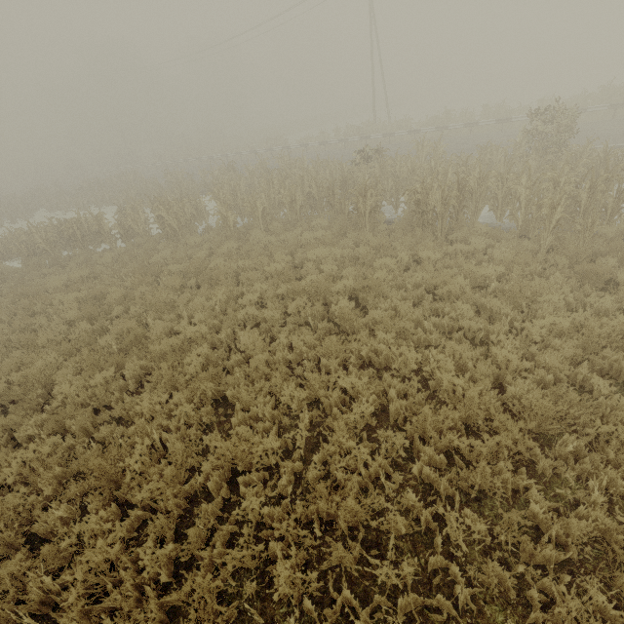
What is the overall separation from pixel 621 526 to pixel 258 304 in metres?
7.78

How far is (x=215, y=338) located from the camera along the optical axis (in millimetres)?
7383

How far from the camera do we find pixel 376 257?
9.13m

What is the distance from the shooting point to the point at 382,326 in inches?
254

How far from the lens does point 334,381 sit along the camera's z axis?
6.05 meters

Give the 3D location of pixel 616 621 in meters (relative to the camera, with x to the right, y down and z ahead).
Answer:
(2.83, 2.87, 2.90)

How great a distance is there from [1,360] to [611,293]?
15.2 m

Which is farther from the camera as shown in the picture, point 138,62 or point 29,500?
point 138,62

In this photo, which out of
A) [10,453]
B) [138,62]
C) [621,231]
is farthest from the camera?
[138,62]

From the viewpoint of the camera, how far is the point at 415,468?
4.16 m

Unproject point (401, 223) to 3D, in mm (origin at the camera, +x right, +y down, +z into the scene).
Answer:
(3029, -2996, 10594)

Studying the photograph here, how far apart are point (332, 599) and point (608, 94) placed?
30949 mm

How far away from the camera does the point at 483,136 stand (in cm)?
2117

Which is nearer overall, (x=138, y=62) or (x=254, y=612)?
(x=254, y=612)

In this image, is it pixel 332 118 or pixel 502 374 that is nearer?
pixel 502 374

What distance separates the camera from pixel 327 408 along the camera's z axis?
5371mm

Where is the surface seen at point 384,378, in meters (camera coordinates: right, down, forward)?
(1.32, 1.21, 5.67)

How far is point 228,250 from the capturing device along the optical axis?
11625mm

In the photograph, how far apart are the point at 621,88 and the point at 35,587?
3253cm

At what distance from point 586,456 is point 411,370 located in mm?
2629

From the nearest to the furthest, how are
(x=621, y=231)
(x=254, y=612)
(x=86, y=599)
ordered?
(x=254, y=612), (x=86, y=599), (x=621, y=231)

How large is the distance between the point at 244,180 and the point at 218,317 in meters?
13.6
